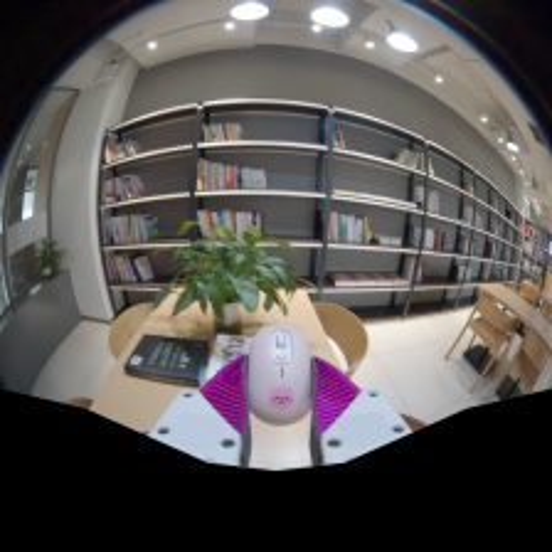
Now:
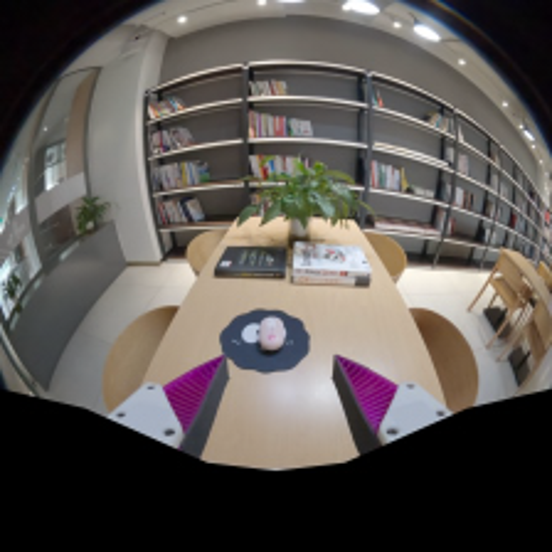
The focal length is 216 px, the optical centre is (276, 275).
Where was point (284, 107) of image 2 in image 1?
[237, 154]
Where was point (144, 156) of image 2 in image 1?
[96, 205]
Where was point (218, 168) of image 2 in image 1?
[167, 223]
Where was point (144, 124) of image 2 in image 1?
[99, 168]
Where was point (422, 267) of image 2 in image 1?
[391, 321]
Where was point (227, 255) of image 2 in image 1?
[141, 347]
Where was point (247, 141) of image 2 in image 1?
[195, 195]
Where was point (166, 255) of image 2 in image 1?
[117, 313]
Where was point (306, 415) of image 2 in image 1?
out of view
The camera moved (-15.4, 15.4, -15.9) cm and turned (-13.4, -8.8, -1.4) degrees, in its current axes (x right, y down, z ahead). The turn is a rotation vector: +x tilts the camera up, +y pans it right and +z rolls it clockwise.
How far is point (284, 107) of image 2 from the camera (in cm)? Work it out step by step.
In image 1: (237, 154)
Lens distortion: too large to triangulate
Estimated depth ≈ 166.1 cm
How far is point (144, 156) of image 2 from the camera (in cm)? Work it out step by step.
In image 1: (96, 205)
Lens distortion: too large to triangulate
Estimated depth ≈ 169.3 cm
